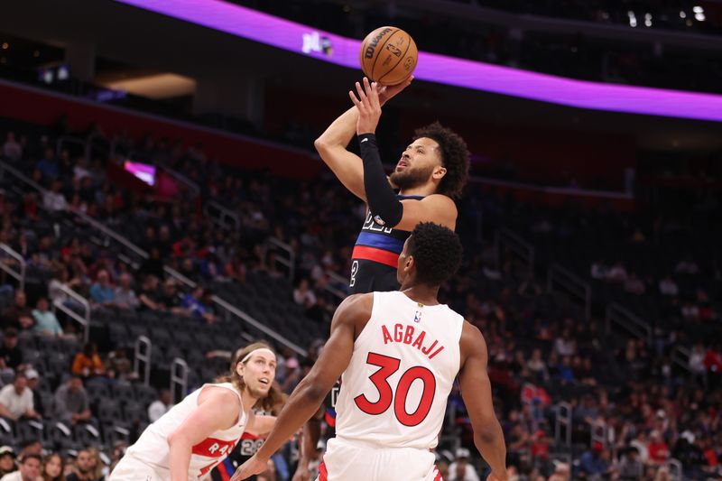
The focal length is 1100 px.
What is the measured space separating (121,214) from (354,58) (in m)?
9.63

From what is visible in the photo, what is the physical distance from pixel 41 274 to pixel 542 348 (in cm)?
1133

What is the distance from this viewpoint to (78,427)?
12023mm

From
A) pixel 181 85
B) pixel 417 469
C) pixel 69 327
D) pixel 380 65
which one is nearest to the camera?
pixel 417 469

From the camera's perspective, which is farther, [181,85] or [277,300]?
[181,85]

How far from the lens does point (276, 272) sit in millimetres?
20094

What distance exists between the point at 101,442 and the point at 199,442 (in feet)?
21.1

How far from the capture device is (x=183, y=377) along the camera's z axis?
1408 cm

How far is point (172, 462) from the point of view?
591cm

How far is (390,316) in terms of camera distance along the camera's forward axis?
4.68 meters

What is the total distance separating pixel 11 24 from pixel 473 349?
22.7 metres

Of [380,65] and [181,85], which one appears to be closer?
[380,65]

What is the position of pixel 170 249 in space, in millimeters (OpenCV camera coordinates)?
(-3178, 150, 18250)

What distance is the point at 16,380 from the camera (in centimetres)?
1180

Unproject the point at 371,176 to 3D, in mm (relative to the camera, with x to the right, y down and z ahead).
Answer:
(51, -318, 5434)

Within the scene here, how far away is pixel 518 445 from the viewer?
16609 mm

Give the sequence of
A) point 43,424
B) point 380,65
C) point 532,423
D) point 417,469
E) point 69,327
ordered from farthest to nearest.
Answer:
point 532,423
point 69,327
point 43,424
point 380,65
point 417,469

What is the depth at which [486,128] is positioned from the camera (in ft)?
111

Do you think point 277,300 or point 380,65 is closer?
point 380,65

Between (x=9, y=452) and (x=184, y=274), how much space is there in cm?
833

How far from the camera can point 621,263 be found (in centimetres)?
2850

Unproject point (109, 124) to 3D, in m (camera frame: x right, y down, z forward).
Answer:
(-5.70, -2.64, 24.84)

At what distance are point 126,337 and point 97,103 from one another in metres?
11.1
